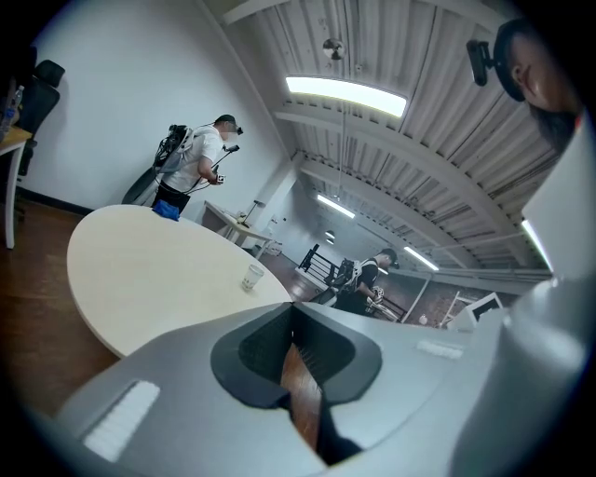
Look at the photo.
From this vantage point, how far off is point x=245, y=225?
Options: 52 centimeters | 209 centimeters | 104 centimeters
209 centimeters
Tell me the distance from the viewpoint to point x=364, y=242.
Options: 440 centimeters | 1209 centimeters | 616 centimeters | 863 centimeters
440 centimeters
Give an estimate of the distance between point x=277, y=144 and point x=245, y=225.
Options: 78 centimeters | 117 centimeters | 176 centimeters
176 centimeters
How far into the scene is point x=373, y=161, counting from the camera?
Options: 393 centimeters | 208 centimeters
208 centimeters
